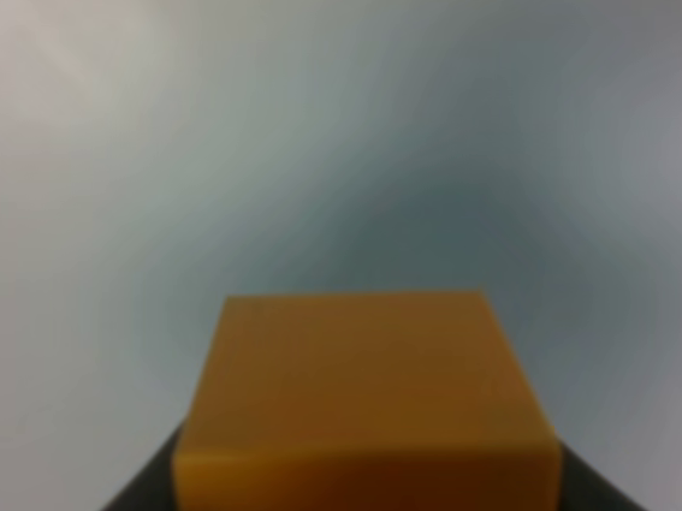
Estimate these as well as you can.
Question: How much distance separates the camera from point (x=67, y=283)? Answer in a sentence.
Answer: From the look of it, point (x=67, y=283) is 219 mm from the camera.

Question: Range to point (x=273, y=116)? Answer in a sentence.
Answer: The distance between the lens and point (x=273, y=116) is 212 mm.

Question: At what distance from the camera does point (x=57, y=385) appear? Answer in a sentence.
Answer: Point (x=57, y=385) sits 227 mm from the camera.

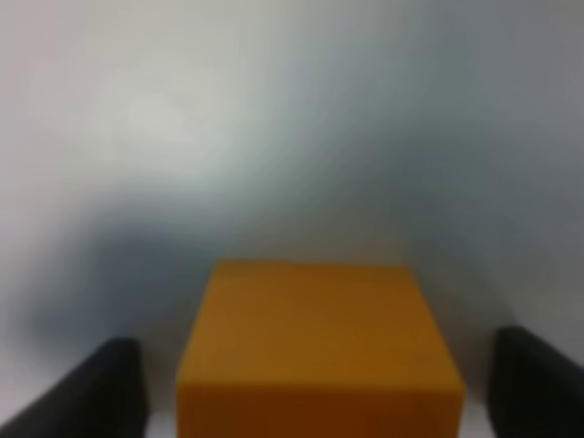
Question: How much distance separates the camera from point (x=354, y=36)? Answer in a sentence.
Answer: From the look of it, point (x=354, y=36) is 99 mm from the camera.

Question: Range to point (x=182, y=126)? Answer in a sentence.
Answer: The distance between the lens and point (x=182, y=126) is 105 mm.

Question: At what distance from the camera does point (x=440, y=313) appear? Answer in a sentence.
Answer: Point (x=440, y=313) sits 118 mm from the camera.

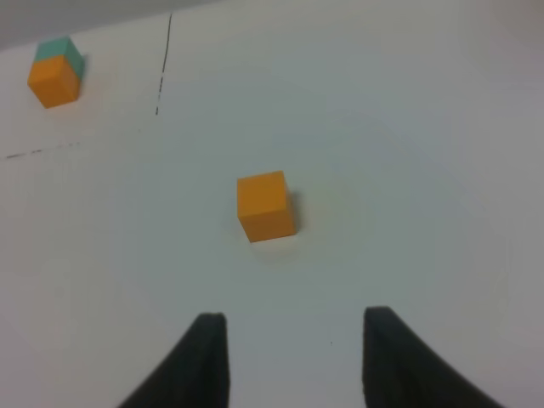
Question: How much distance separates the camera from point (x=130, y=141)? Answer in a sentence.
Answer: From the look of it, point (x=130, y=141) is 554 mm from the camera.

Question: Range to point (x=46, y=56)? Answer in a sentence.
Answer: The distance between the lens and point (x=46, y=56) is 623 mm.

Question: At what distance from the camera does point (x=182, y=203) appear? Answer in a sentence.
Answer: Point (x=182, y=203) sits 484 mm from the camera.

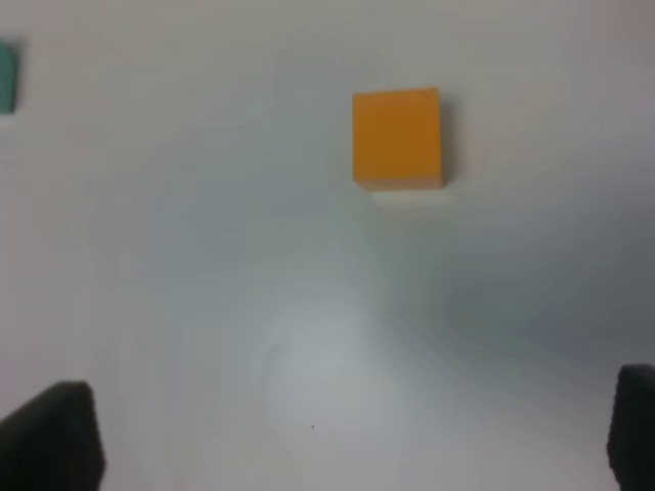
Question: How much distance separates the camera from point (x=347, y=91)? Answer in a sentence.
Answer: From the look of it, point (x=347, y=91) is 337 mm from the camera.

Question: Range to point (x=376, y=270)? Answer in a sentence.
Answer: The distance between the lens and point (x=376, y=270) is 322 mm.

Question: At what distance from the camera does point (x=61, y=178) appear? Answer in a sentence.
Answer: Point (x=61, y=178) sits 375 mm from the camera.

